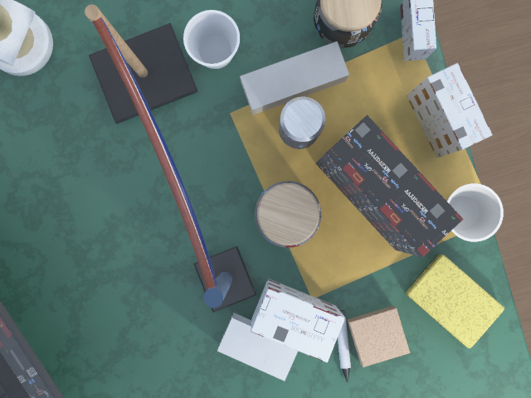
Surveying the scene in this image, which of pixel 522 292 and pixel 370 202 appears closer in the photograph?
pixel 370 202

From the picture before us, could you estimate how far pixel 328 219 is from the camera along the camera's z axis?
1.299 metres

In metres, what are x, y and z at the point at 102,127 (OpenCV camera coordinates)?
(-0.212, -0.093, 1.301)

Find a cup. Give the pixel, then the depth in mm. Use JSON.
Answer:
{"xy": [211, 38], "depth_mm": 1299}

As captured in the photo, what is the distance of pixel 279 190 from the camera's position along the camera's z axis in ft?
3.852

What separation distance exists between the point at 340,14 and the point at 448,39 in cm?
78.9

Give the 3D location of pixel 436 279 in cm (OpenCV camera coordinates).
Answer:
(21.7, 10.2, 126.9)

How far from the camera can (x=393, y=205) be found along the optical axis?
1.074m

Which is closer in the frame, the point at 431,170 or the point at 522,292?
the point at 431,170

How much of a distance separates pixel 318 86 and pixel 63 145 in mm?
340

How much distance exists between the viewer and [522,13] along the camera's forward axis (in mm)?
1929

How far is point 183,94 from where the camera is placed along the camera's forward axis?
4.223ft

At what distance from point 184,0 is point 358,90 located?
256mm

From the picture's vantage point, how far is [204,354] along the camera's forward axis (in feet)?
4.252

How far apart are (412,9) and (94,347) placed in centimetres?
58.8

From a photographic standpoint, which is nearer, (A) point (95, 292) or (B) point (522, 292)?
(A) point (95, 292)

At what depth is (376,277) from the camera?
129.8 cm

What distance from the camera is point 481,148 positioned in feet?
6.313
